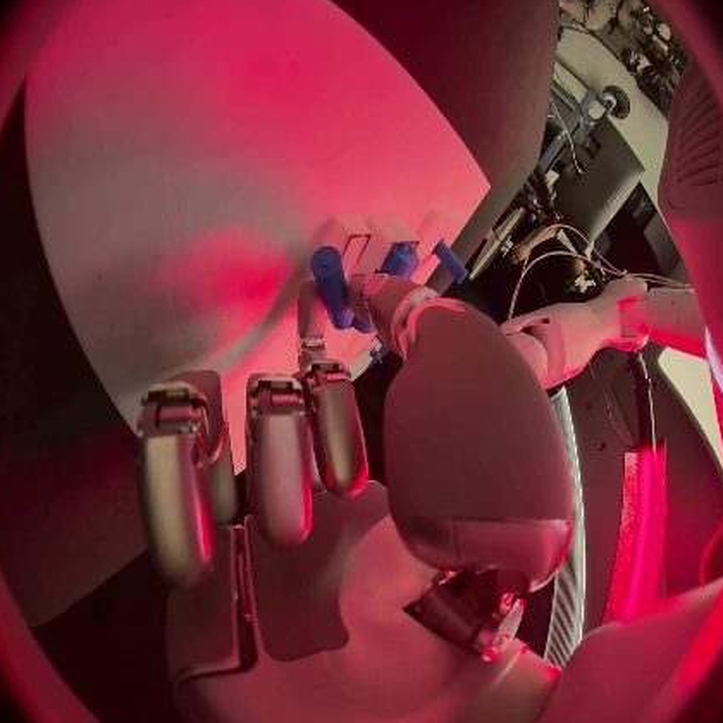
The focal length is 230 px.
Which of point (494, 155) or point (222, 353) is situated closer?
point (222, 353)

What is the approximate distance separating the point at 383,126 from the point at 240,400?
16.5cm

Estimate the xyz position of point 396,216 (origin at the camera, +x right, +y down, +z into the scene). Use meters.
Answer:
(0.024, -0.080, 0.146)

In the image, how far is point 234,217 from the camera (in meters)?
0.068

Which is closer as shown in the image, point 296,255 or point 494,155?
point 296,255

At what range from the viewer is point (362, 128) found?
7.8cm

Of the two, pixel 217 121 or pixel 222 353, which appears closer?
pixel 217 121

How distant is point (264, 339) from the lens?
5.26 inches

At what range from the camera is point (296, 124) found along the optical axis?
0.059m

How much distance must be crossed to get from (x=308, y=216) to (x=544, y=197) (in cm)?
84.5

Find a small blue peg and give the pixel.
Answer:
(326, 281)

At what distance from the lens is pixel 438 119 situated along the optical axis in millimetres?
102

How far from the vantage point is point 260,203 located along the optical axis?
0.072 meters

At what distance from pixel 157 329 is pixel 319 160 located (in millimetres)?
82

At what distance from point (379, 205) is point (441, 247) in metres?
0.135

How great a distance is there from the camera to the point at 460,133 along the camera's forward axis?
127 millimetres

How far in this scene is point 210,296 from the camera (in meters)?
0.081

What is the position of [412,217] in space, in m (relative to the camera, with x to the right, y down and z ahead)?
(0.040, -0.090, 0.165)
